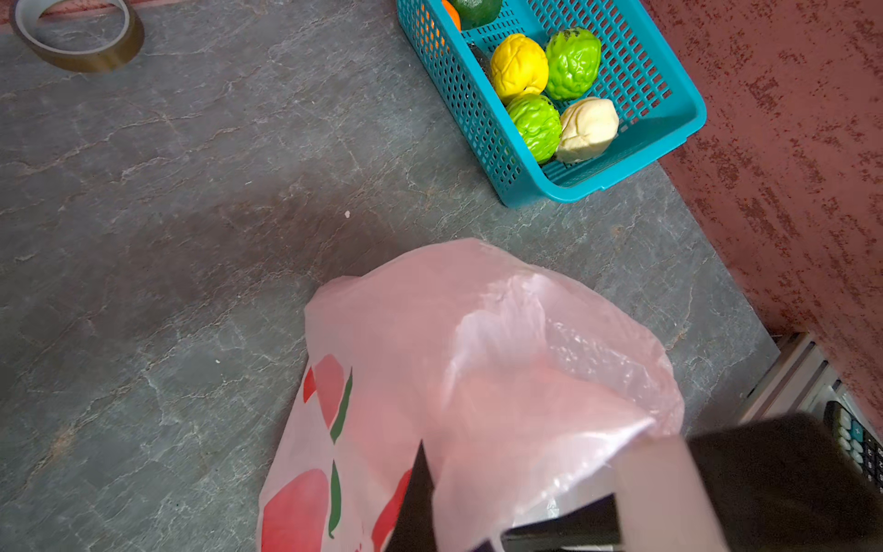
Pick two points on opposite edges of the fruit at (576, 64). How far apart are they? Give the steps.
Physical size ≈ 6.2 cm
Opposite edges: (548, 64), (599, 64)
Size in pixels = 599 − 548 = 51 px
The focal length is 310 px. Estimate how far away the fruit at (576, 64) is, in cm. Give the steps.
Distance from the camera = focal length × physical size / size in pixels = 310 × 6.2 / 51 = 37.7 cm
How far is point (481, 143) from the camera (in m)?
0.349
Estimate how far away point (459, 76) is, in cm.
32.2
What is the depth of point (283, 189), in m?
0.317
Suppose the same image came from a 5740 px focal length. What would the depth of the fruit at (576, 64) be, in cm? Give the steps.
Distance from the camera = focal length × physical size / size in pixels = 5740 × 6.2 / 51 = 697.8 cm
